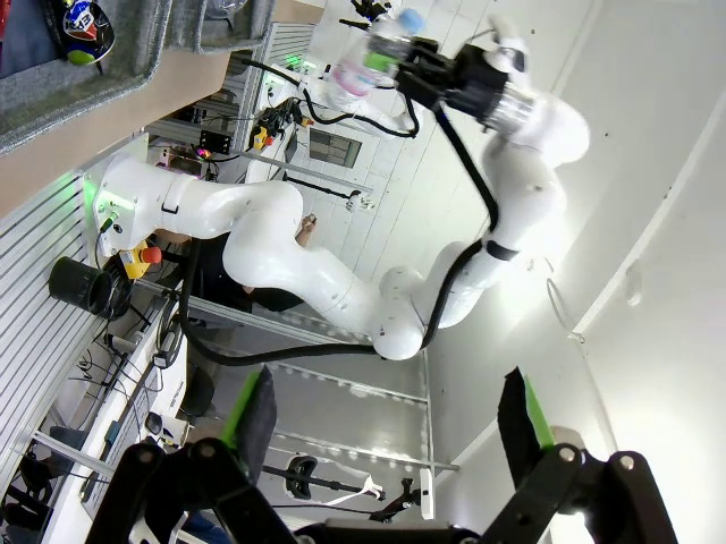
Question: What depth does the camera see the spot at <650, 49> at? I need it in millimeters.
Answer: about 1777 millimeters

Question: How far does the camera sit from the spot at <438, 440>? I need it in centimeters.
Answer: about 309.8 centimeters

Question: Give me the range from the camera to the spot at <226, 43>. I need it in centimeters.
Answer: about 55.8 centimeters

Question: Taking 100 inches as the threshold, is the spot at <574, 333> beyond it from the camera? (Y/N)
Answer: N

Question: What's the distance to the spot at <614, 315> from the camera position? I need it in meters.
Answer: about 1.773 meters

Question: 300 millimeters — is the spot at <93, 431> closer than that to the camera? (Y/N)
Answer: N

